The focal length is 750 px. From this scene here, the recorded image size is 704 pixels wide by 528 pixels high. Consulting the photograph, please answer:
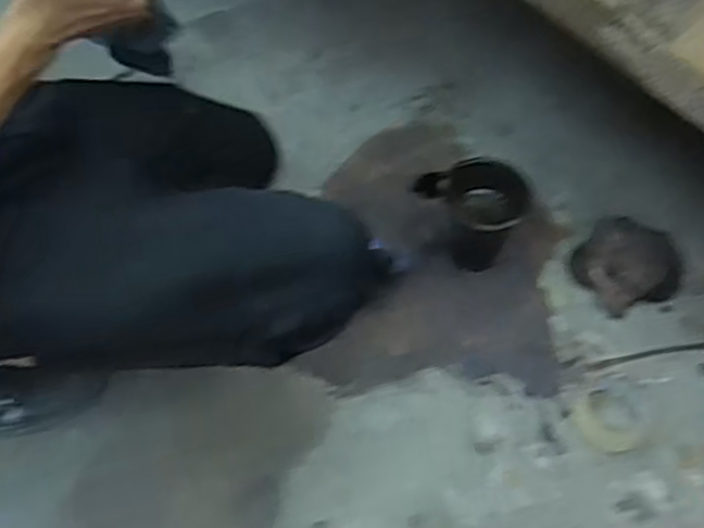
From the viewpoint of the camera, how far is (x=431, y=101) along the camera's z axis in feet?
3.982

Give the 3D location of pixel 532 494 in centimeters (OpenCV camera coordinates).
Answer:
(21.0, 26.5, 87.6)

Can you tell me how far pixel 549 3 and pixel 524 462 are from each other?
0.542 metres

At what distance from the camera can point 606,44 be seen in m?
0.813

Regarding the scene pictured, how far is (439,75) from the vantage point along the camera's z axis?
4.175 ft

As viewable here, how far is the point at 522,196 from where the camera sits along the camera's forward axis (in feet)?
3.173

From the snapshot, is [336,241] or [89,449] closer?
[336,241]

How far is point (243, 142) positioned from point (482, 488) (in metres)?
0.538

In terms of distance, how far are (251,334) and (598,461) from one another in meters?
0.470

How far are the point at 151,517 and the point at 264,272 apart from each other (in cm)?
36.5

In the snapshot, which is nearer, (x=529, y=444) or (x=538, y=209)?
(x=529, y=444)

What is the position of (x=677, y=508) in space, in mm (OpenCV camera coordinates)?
(370, 277, 849)

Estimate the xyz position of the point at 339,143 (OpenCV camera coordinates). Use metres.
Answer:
(-0.018, -0.187, 1.162)

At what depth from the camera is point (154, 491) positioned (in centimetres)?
87.7

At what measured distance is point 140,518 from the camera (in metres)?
0.868

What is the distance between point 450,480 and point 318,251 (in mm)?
376

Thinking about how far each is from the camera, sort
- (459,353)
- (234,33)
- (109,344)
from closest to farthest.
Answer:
1. (109,344)
2. (459,353)
3. (234,33)

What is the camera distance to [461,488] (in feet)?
2.933

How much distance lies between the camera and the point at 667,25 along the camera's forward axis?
79.2 cm

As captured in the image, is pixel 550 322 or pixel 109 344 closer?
pixel 109 344

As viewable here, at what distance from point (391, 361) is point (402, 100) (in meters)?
0.496

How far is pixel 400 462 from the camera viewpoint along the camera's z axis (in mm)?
914

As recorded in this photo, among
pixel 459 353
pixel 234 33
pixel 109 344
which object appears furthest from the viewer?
pixel 234 33
